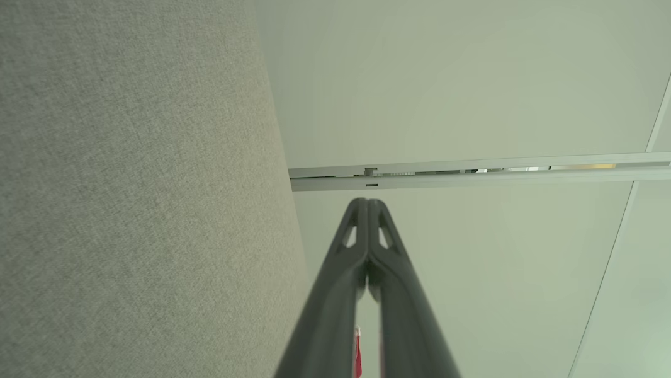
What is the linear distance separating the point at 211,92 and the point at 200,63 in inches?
0.90

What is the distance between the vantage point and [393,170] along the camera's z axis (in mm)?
779

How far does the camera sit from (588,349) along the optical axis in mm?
940

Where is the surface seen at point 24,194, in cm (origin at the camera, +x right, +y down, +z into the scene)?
(-13.2, 0.3, 13.3)

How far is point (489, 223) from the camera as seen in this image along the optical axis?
78.1 cm

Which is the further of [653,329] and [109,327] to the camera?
[653,329]

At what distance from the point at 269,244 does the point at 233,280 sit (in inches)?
3.47

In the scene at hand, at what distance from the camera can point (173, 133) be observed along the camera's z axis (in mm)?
219

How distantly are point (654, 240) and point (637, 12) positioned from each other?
606 mm

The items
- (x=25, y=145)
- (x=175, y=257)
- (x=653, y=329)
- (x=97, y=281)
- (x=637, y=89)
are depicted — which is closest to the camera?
(x=25, y=145)

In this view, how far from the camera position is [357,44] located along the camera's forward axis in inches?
25.73

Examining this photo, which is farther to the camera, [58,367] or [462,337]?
[462,337]

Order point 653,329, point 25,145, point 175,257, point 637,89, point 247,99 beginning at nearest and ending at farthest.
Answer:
point 25,145 < point 175,257 < point 247,99 < point 637,89 < point 653,329

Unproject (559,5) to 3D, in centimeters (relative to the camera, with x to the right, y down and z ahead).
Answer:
(43.7, -35.9, 55.9)

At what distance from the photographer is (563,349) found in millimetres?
950

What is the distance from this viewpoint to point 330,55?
66.8cm

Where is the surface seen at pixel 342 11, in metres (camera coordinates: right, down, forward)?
(0.014, -0.367, 0.633)

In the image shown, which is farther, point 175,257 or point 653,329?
point 653,329

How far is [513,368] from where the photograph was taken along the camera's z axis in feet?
3.29

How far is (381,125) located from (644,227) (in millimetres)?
754

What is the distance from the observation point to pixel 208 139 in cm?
25.8

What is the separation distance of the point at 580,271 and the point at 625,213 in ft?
0.67

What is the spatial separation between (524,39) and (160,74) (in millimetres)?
673
